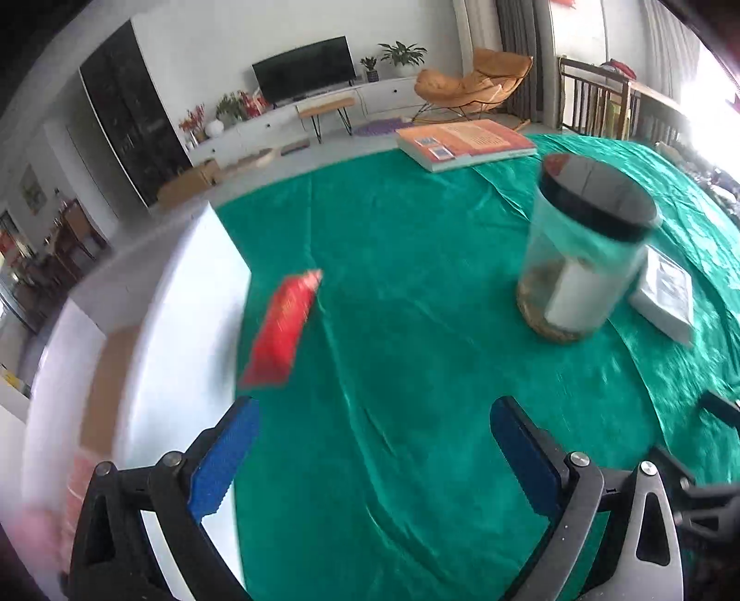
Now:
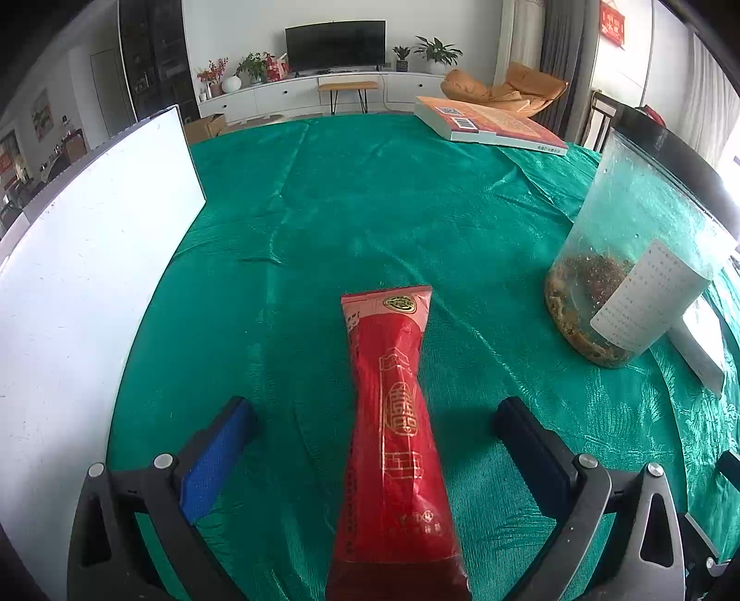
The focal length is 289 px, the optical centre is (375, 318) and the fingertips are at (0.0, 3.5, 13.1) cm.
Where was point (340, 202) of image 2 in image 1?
[359, 258]
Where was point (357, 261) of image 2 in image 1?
[383, 307]
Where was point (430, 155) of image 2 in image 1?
[419, 193]
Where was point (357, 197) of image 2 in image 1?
[371, 250]
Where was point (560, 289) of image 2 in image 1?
[525, 300]
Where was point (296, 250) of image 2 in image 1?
[338, 305]
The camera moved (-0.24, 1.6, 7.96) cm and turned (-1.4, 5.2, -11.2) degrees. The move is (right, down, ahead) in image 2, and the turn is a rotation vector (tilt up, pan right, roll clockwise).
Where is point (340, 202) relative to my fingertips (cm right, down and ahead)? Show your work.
In image 1: (359, 258)
Lens distortion: too large to triangulate
Depth ~ 20.5 cm
Right of the camera ~ -2.7 cm
Down from the camera ~ -8.8 cm
Offset = (right, down, depth) - fingertips = (-2.7, -8.8, 20.5) - (0.0, 3.5, 13.1) = (-2.7, -12.3, 7.4) cm
Would closing now pinch that exact spot? no
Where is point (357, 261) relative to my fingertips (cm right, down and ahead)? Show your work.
In image 1: (383, 307)
Lens distortion: small
With the camera's turn undone = (383, 307) rotated by (1.4, -5.2, 11.2) degrees = (360, 299)
Shift in y = 299 - 261 = 38 px
Pixels from centre = 299 - 318 = -19 px
Depth = (focal length * move down - pixels from centre * move ahead) / shift = (289 * 1.6 - (-19) * 7.96) / 38 = (462.4 - (-151.24)) / 38 = 613.64 / 38 = 16.1 cm
Right of the camera = (x - centre x) * depth / focal length = (357 - 375) * 16.1 / 289 = -1.0 cm
Down from the camera = (y - centre y) * depth / focal length = (261 - 318) * 16.1 / 289 = -3.2 cm
Offset = (right, down, depth) - fingertips = (-1.0, -3.2, 16.1) - (0.0, 3.5, 13.1) = (-1.0, -6.7, 3.0) cm
Would closing now pinch that exact spot? no
